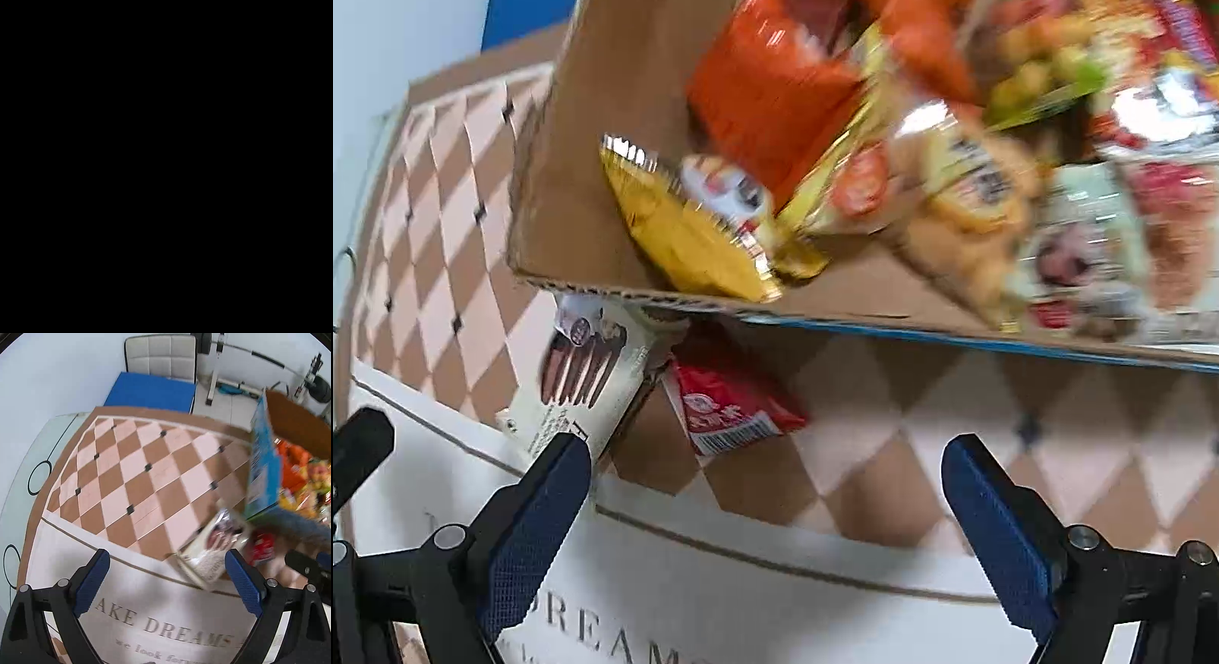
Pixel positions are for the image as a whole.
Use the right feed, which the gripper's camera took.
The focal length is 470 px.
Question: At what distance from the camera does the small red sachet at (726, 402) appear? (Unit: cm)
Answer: Roughly 19.1cm.

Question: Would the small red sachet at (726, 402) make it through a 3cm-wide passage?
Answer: No.

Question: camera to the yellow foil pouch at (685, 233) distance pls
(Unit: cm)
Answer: Roughly 16.4cm.

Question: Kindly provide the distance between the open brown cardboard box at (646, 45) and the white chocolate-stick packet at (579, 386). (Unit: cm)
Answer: Roughly 16.6cm.

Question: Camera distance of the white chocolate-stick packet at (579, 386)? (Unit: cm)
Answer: Roughly 22.1cm.

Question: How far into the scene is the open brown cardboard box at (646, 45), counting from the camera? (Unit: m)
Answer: Roughly 0.179m.

